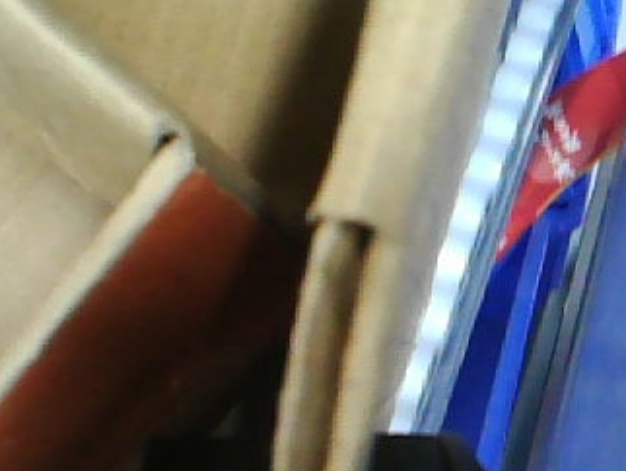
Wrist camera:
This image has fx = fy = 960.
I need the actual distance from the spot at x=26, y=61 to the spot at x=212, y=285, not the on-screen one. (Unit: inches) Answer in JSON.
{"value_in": 1.9}
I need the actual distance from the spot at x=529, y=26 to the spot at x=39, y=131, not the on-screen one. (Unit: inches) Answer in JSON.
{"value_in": 16.3}
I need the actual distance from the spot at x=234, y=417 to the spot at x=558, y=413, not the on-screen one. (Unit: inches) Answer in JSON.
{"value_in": 9.1}
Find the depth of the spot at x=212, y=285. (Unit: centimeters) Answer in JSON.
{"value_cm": 13.3}
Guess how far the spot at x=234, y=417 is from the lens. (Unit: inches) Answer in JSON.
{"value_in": 7.2}
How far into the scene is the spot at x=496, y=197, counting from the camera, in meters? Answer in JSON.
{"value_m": 0.504}
